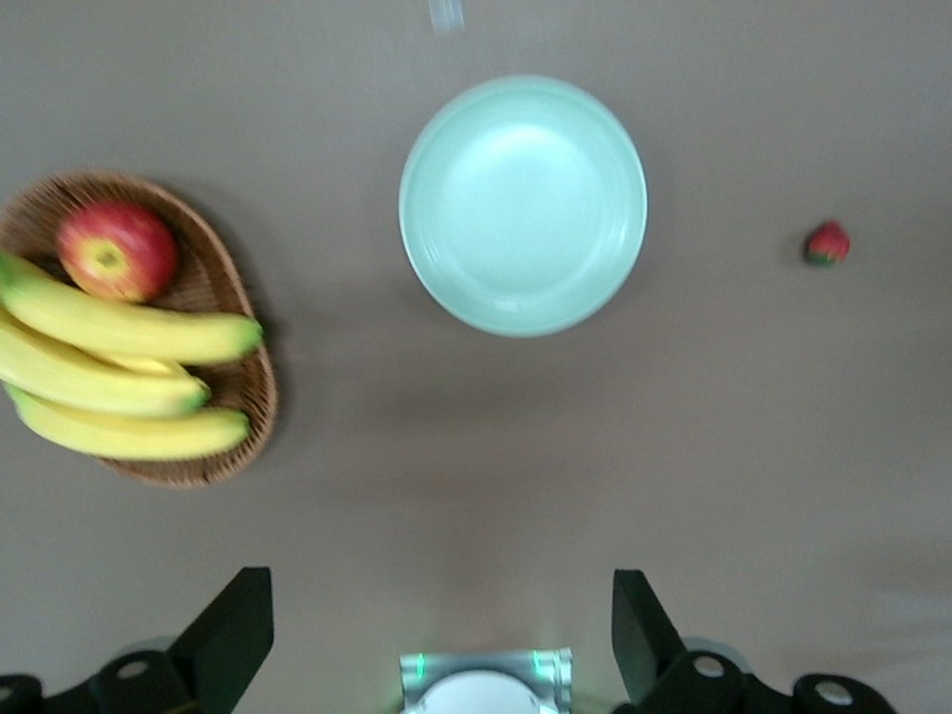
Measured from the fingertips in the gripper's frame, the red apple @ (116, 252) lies 26 centimeters to the left, 12 centimeters up and 27 centimeters forward.
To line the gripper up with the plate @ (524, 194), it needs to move 5 centimeters to the right.
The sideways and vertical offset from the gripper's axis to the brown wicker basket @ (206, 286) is 23 centimeters to the left and 10 centimeters up.
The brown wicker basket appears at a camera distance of 49 centimeters.
